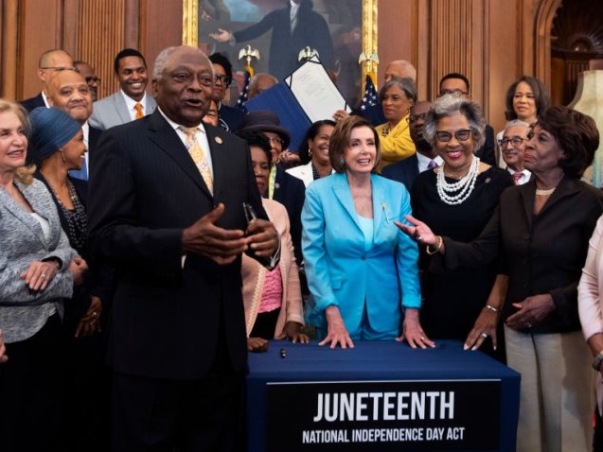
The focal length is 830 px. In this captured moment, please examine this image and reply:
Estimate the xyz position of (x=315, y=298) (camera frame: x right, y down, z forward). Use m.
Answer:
(0.06, 0.31, 3.53)

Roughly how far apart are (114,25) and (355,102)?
7.01 ft

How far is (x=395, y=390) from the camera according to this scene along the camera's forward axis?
2806 millimetres

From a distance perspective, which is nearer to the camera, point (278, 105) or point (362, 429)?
point (362, 429)

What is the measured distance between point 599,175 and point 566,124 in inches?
136

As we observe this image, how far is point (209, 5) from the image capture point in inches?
282

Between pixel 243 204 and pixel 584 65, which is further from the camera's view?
pixel 584 65

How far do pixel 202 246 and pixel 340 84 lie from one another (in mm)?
5037

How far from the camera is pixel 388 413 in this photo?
2812 mm

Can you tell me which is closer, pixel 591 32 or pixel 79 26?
pixel 79 26

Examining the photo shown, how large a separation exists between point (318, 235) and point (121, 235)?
128 centimetres

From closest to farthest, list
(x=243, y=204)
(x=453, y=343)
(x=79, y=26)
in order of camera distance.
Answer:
(x=243, y=204) → (x=453, y=343) → (x=79, y=26)

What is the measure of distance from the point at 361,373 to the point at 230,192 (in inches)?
29.8

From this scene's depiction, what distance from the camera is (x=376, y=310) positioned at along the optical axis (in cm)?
359

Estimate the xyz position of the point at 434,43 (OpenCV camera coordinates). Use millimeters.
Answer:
(1185, -1630, 7349)

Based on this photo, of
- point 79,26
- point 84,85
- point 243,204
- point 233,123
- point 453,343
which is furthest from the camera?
point 79,26

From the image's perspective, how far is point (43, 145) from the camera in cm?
367

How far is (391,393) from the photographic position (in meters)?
2.80

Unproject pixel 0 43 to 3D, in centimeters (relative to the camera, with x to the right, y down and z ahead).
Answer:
(-245, -148, 680)

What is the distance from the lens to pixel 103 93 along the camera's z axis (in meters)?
6.87

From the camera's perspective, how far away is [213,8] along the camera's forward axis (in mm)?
7168

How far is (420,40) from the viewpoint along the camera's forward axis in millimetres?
7384

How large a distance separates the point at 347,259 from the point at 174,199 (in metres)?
1.15
